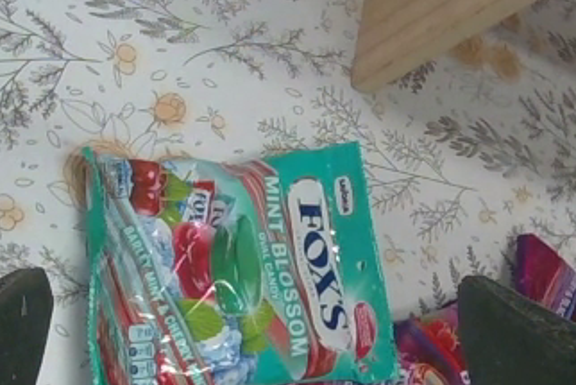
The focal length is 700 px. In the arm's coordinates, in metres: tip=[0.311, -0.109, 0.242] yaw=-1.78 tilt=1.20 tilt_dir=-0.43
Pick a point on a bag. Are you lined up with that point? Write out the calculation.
Bag: at (238, 280)
Spot straight below the gripper: (35, 349)
Offset right in the image ≈ 0.088 m
Offset up in the image ≈ 0.036 m
Image right, in the arm's axes = (cos(yaw), sin(yaw)) = (cos(-1.78), sin(-1.78)) = (-0.208, -0.978)
Image up, in the arm's axes = (-sin(yaw), cos(yaw)) = (0.978, -0.208)
Move = offset right · image right + offset up · image up = 0.088 · (-0.208, -0.978) + 0.036 · (0.978, -0.208) = (0.017, -0.094) m
Target = tip + move = (0.311, -0.109) + (0.017, -0.094) = (0.328, -0.203) m
Length of the move = √(0.017² + (-0.094)²) = 0.096 m
Lined up (within 0.02 m)? 0.096 ≥ 0.02, so no
